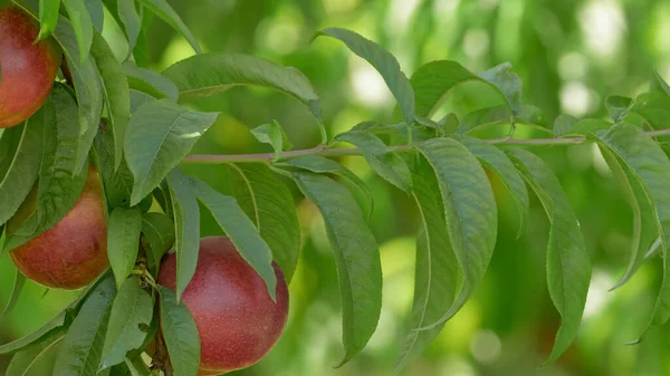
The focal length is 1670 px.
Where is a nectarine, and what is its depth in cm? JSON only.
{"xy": [66, 242], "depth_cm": 84.9}
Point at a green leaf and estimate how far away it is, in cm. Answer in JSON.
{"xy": [560, 248], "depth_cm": 87.4}
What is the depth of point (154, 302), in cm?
81.9
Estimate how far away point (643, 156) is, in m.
0.867
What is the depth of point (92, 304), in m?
0.813
